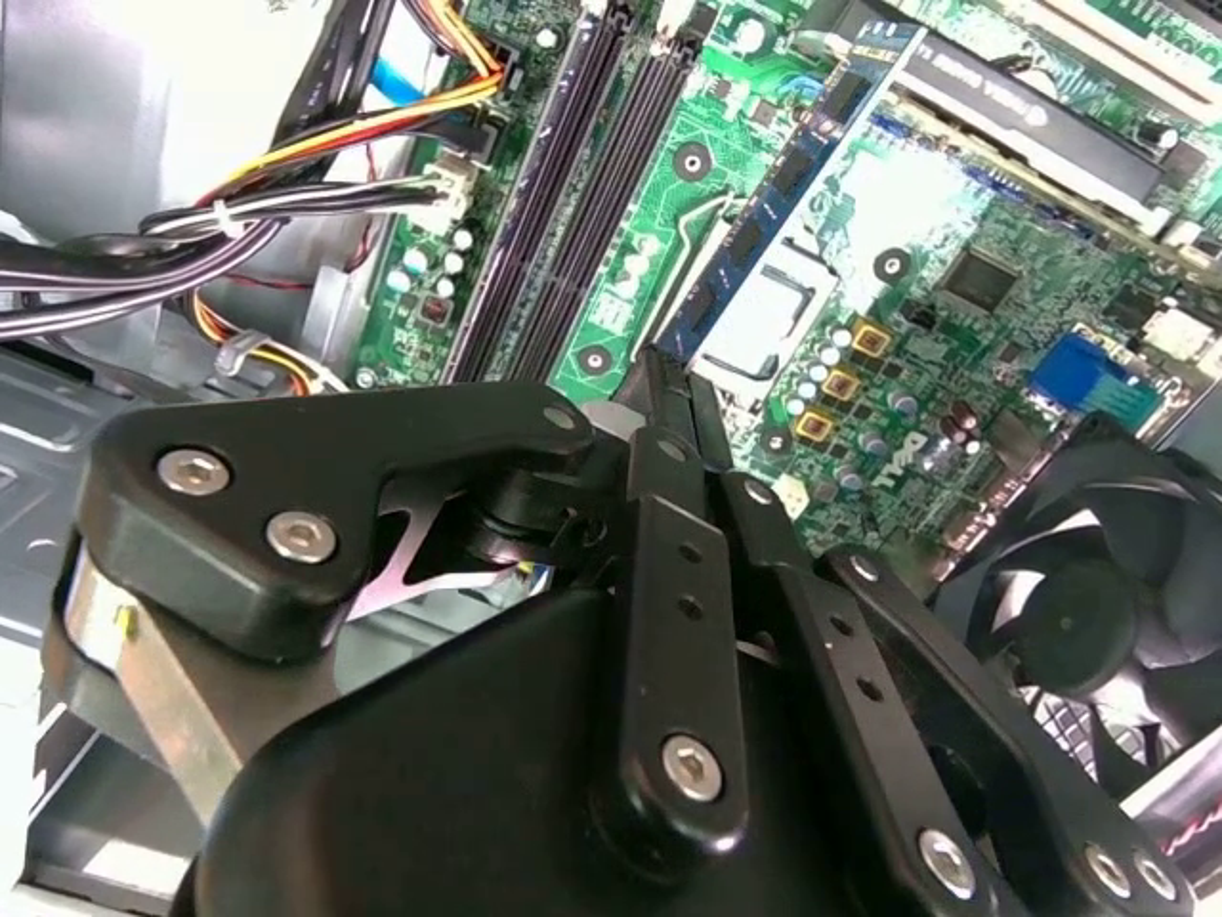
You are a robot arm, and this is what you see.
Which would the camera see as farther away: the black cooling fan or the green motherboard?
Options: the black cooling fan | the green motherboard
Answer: the green motherboard
